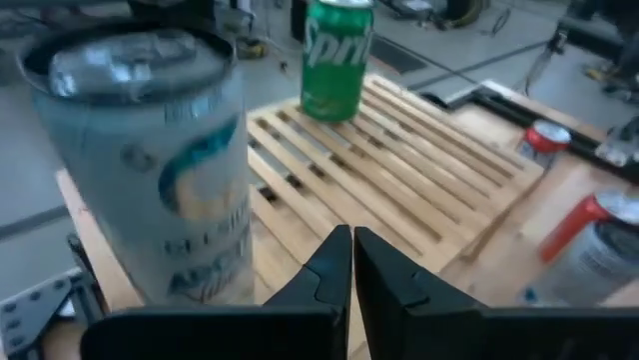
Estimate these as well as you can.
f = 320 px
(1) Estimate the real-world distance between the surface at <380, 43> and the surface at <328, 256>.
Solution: roughly 143.0 inches
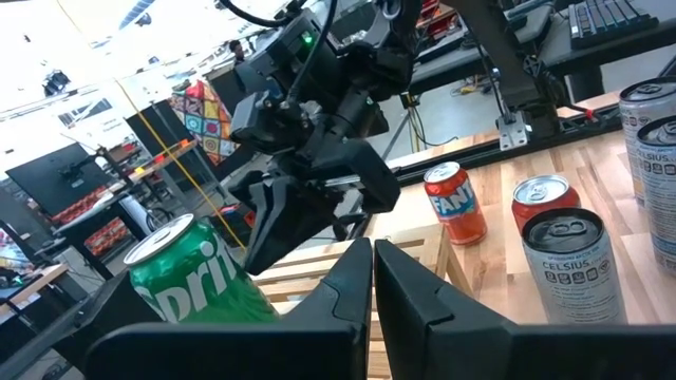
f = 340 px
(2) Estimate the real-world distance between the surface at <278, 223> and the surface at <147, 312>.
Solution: roughly 98.0 inches
